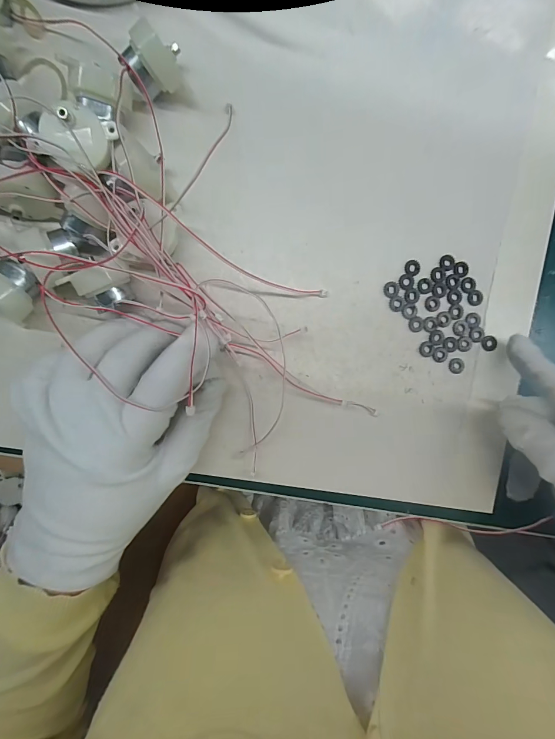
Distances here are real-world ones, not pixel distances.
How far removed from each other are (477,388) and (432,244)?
10.5cm

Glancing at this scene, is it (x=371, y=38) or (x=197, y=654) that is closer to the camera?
(x=197, y=654)

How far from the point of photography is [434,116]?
0.755ft

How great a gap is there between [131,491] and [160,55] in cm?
23.7

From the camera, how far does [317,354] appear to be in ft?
0.769

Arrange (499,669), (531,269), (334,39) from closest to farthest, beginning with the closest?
(499,669) → (334,39) → (531,269)

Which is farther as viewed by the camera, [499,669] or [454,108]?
[454,108]

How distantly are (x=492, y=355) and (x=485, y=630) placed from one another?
0.539ft

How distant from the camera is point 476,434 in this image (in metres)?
0.245

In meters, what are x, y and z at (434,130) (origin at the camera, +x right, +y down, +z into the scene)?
(0.105, -0.160, 0.231)

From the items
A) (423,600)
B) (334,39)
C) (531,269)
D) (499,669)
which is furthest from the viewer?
(531,269)

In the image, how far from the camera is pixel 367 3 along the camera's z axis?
0.223 meters

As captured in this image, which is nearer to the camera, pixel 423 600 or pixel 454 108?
pixel 423 600

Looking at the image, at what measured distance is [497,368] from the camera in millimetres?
245

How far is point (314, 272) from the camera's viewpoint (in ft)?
0.756

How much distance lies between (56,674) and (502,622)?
10.73 inches

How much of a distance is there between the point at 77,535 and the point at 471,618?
20.3 centimetres

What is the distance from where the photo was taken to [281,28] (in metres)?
0.216

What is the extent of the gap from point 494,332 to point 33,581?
0.321m

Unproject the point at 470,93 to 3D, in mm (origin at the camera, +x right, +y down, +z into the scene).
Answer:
(129, -184, 231)

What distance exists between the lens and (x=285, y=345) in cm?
23.1

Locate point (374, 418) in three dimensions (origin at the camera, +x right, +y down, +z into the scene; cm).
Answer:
(6.7, 3.4, 23.9)

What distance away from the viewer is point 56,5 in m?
0.203
